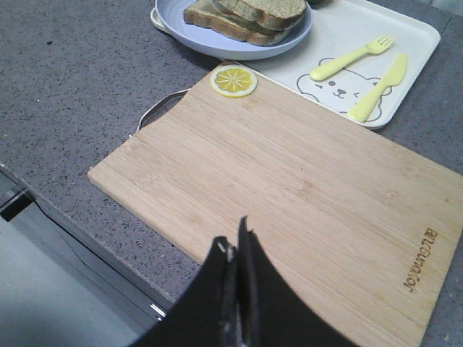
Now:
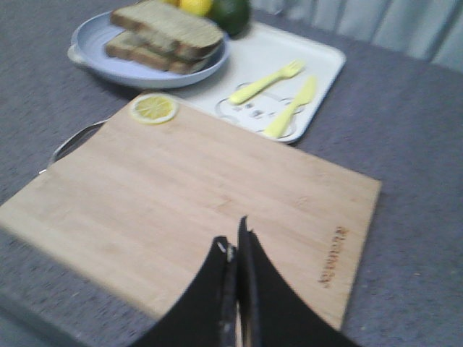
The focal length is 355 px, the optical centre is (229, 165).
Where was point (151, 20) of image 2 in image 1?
out of view
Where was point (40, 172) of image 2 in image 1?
[128, 136]
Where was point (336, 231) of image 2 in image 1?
[425, 233]
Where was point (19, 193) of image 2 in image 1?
[109, 156]
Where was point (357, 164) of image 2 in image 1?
[448, 158]
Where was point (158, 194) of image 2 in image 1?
[238, 170]
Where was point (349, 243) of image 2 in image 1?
[438, 248]
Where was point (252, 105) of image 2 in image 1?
[334, 83]
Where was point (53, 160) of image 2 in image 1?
[140, 125]
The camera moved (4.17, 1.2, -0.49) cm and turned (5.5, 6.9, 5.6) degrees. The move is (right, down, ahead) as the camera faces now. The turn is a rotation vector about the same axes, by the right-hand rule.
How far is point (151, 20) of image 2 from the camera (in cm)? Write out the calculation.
Match in image 1: out of view, so can't triangulate
Depth ≈ 50.7 cm
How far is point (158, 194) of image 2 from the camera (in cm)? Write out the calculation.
Match in image 1: (238, 170)
Lens distortion: small
Corrected for the turn = (238, 170) rotated by (-5.5, -6.9, -5.6) degrees = (197, 206)
Shift in x = 197 - 158 = 39 px
Pixels from centre = 197 - 229 = -32 px
Depth = (focal length · move right - pixels from centre · move ahead) / shift = (355 · 4.17 - (-32) · (-0.49)) / 39 = (1480.35 - 15.68) / 39 = 1464.67 / 39 = 37.6 cm
